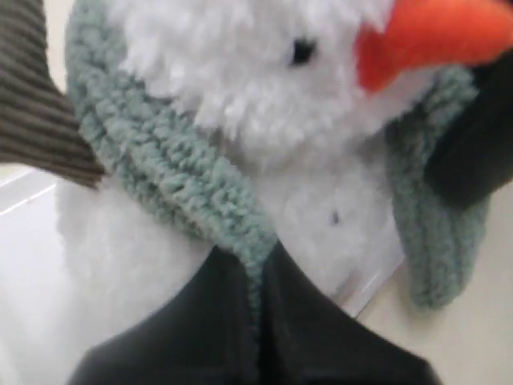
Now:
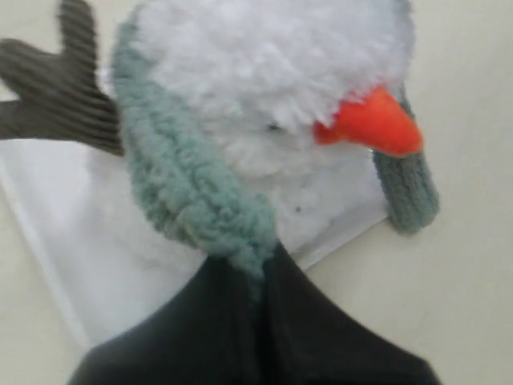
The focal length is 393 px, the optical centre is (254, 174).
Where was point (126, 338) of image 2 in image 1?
on the gripper
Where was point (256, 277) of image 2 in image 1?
on the gripper
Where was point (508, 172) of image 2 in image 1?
out of view
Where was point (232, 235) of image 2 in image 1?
moved
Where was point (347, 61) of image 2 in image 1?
out of view
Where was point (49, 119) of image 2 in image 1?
out of view
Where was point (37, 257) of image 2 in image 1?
out of view
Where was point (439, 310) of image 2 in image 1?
out of view
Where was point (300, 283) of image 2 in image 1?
on the gripper
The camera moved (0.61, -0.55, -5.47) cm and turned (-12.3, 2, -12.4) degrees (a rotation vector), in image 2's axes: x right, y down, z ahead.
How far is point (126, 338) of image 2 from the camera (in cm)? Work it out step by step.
Same point in image 1: it moves with the camera, so can't triangulate
Depth by eye ≈ 6.1 cm
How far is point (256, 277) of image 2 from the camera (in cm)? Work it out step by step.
Same point in image 1: it moves with the camera, so can't triangulate
Depth by eye ≈ 9.3 cm
